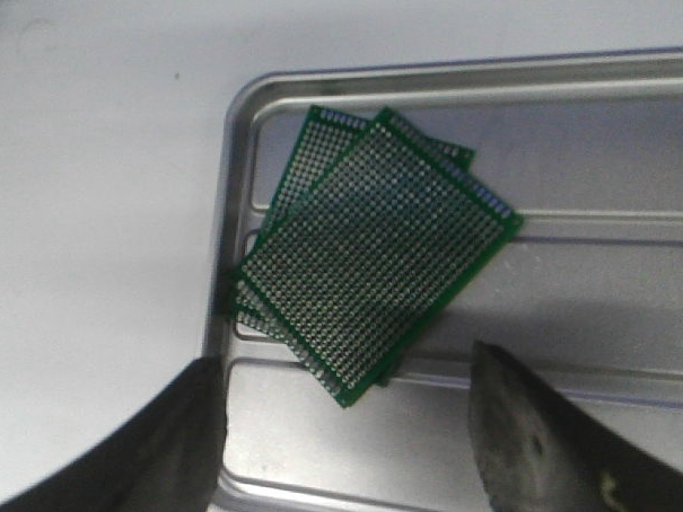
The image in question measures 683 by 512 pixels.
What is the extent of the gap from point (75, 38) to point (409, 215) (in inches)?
6.67

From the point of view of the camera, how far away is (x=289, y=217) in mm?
194

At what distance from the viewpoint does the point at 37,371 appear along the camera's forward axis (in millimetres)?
213

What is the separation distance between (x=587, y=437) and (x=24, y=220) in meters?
0.225

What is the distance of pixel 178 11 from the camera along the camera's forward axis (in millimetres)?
227

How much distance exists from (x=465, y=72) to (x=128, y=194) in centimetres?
13.4

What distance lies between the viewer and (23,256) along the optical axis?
225mm

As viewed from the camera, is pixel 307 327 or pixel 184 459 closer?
pixel 184 459

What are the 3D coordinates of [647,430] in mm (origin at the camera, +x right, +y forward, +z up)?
(84, 156, -48)

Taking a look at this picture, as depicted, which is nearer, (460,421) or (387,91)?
(460,421)

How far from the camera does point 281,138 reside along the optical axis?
20.1cm

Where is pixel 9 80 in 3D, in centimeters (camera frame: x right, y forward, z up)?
(-14.7, 24.5, 7.8)

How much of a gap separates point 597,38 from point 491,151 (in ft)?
0.163

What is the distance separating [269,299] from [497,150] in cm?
9.0

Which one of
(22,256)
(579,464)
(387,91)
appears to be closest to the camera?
(579,464)

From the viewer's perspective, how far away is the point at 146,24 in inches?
9.08

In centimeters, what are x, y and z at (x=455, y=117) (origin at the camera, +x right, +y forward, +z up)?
(3.8, 18.5, 4.6)

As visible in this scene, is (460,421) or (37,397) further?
(37,397)

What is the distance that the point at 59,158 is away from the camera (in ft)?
0.753

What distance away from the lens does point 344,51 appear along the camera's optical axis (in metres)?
0.203

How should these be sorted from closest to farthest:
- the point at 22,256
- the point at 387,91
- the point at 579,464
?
1. the point at 579,464
2. the point at 387,91
3. the point at 22,256

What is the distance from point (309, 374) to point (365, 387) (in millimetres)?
19

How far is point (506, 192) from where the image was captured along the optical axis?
17.6 cm
